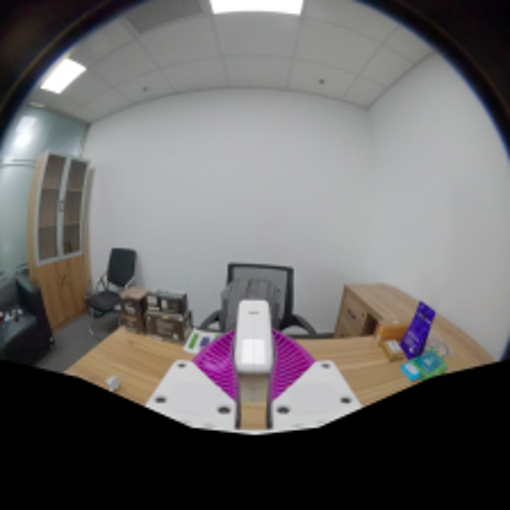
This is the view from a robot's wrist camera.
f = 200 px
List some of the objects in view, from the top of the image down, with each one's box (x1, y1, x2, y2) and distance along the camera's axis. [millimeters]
black office chair: [87, 248, 137, 337], 1637 mm
black office chair: [198, 262, 316, 337], 1222 mm
gray backpack: [219, 278, 280, 332], 1099 mm
cardboard box: [121, 287, 146, 332], 551 mm
wooden cabinet: [335, 287, 380, 337], 1112 mm
cardboard box: [146, 289, 189, 316], 555 mm
cardboard box: [146, 310, 194, 344], 560 mm
orange box: [373, 321, 410, 344], 577 mm
small white object: [107, 376, 121, 392], 291 mm

